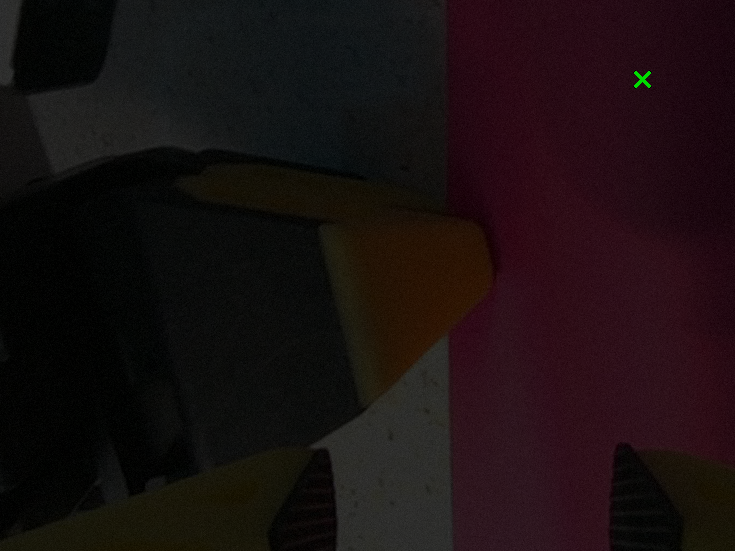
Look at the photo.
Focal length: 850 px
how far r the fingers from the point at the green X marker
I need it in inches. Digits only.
2.5
